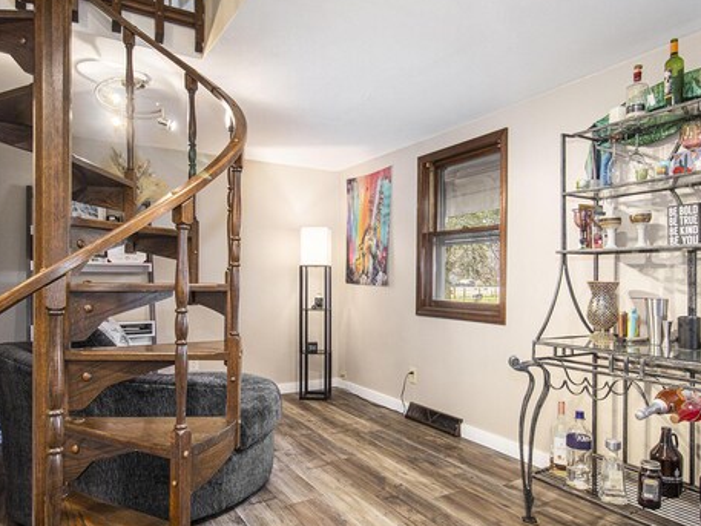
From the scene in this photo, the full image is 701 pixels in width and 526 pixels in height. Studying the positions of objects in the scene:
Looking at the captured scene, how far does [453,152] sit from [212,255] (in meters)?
2.36

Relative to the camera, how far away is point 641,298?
226 cm

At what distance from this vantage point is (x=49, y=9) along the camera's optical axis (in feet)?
6.22

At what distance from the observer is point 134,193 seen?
246cm

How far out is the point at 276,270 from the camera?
4.80m

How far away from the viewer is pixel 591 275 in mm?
2687

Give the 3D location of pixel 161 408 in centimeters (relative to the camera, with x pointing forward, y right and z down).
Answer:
(217, -85, 66)

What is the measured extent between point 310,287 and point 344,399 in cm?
117

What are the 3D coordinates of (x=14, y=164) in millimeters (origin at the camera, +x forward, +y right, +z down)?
(3810, -2609, -759)

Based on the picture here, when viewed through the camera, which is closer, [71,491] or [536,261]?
[71,491]

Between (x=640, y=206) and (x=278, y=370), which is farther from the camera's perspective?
(x=278, y=370)

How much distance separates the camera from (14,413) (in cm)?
215

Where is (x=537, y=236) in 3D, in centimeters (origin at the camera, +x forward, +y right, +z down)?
(300, 118, -16)

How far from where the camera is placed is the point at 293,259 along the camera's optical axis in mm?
4883

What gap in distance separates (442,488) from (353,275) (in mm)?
2579

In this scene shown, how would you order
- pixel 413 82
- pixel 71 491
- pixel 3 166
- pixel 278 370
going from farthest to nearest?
pixel 278 370 > pixel 3 166 > pixel 413 82 > pixel 71 491

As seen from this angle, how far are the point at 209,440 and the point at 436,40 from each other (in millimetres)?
2088

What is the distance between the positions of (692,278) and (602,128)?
82cm

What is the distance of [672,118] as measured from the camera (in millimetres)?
2263

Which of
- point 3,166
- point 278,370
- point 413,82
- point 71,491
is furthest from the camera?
point 278,370

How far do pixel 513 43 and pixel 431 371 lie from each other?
2.44 meters

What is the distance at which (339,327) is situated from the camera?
504 centimetres

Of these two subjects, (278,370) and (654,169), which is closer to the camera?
(654,169)
